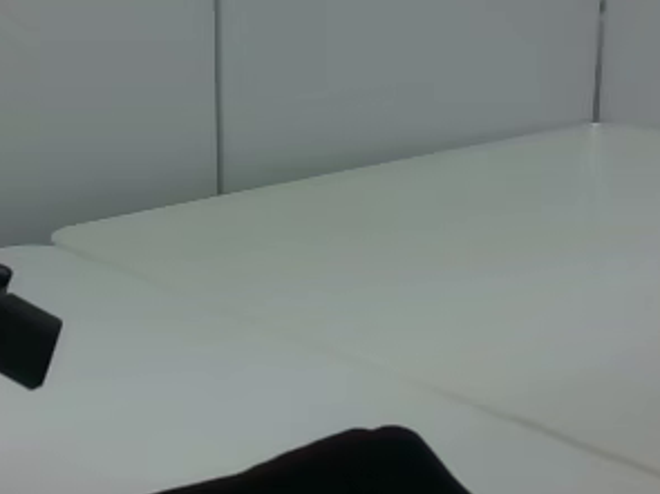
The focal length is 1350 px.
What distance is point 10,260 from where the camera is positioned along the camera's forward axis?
0.84m

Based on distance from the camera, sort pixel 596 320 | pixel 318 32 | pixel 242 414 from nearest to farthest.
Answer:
pixel 242 414 → pixel 596 320 → pixel 318 32

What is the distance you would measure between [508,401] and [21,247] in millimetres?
392

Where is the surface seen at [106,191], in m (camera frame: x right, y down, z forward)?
(-0.166, -0.041, 0.996)

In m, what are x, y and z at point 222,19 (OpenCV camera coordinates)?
(-0.082, -0.175, 1.029)

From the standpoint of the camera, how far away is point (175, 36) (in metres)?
1.01

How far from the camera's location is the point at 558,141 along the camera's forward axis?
1.21 m

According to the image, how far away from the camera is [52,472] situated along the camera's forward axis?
523mm

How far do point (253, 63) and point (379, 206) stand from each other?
171 mm

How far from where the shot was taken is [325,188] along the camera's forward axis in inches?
40.54

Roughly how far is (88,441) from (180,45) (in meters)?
0.51

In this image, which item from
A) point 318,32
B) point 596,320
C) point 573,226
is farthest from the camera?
point 318,32

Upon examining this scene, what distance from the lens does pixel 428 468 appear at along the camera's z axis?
1.703ft

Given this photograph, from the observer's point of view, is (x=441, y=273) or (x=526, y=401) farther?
(x=441, y=273)

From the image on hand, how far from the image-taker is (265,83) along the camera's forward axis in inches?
41.91

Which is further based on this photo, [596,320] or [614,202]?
[614,202]

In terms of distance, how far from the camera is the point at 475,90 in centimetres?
120.3

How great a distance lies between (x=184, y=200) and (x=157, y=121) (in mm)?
67

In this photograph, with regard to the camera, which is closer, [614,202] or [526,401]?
[526,401]

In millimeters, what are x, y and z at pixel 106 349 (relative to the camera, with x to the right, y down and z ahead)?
(-111, 52, 669)

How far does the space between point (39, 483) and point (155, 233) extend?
40.1cm

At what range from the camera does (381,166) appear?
1.11 meters

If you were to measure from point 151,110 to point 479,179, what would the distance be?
10.24 inches
